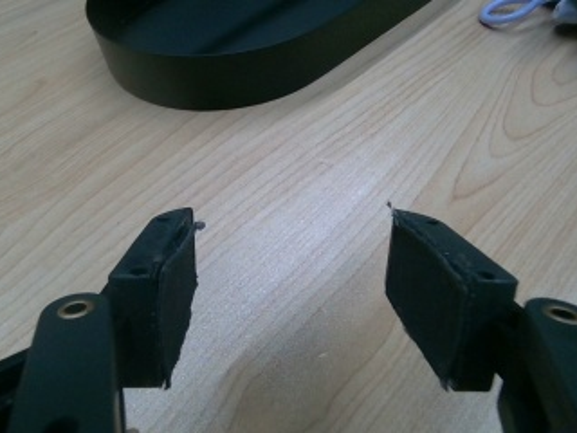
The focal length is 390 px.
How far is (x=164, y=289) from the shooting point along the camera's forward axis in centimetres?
7.2

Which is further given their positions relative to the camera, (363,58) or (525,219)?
(363,58)

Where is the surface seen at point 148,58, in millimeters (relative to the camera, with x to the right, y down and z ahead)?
(-67, -76, 182)

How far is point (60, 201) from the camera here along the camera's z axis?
0.543ft

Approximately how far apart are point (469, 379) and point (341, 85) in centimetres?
16.5

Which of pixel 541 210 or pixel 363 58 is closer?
pixel 541 210

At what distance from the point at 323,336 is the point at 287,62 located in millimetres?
131

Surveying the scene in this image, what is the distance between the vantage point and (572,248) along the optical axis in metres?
0.149

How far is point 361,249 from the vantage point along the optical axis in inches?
5.87

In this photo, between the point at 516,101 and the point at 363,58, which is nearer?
the point at 516,101

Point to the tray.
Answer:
(251,46)

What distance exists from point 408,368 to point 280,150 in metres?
0.104

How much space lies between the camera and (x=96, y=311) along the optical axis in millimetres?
64

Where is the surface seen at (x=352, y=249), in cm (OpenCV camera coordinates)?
(2.4, 1.2, 15.0)

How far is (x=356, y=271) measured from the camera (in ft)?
0.473

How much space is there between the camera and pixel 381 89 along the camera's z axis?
0.673ft

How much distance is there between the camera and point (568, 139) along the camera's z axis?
0.180 m

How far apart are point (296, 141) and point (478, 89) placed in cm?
9.7
